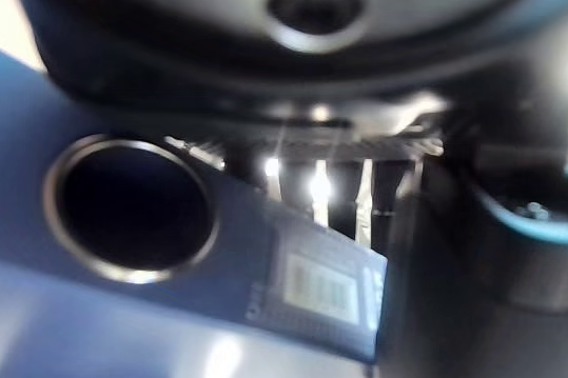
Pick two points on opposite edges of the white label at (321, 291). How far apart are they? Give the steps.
Real size: about 1.2 cm
Edge pixels: (316, 311), (329, 268)
Apparent size = sqrt((329 - 316)^2 + (311 - 268)^2) = 45 px
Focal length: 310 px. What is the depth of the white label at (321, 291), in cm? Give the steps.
Depth = focal length * real size / apparent size = 310 * 1.2 / 45 = 8.3 cm
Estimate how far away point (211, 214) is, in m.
0.07
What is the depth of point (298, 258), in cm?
8.1
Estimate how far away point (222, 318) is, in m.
0.06
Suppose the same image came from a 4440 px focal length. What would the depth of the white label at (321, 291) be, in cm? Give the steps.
Depth = focal length * real size / apparent size = 4440 * 1.2 / 45 = 118.4 cm
